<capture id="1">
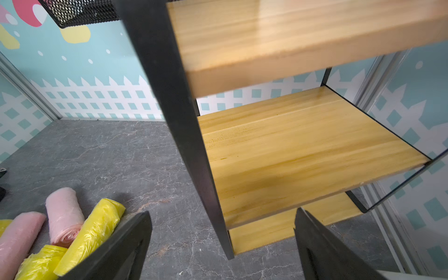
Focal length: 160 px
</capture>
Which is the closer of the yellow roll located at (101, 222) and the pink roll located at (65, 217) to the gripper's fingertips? The yellow roll.
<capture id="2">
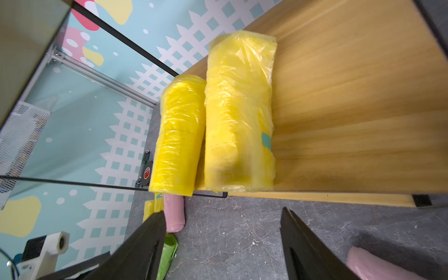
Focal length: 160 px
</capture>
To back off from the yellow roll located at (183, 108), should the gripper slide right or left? Right.
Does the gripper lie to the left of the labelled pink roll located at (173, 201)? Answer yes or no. No.
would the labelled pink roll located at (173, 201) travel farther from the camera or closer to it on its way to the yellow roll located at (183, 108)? Closer.
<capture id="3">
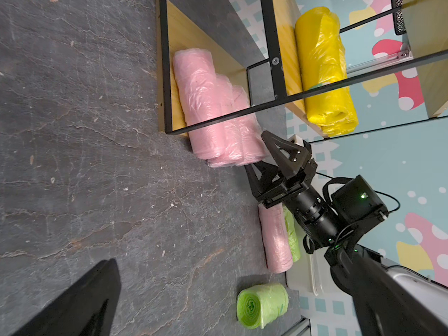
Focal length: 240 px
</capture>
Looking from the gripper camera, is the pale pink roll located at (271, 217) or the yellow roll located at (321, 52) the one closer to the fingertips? The yellow roll.
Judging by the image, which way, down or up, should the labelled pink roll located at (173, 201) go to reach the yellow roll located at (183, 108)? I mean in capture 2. Up.
